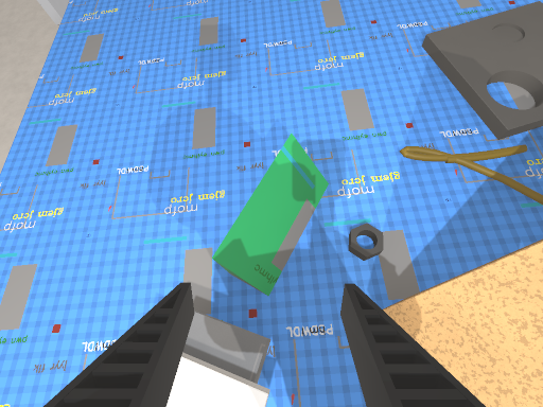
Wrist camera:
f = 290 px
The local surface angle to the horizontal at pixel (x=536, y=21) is 0°.
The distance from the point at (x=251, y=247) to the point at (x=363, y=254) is 90 mm.
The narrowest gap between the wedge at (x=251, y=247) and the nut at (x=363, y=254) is 37 mm.
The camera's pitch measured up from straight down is 26°.
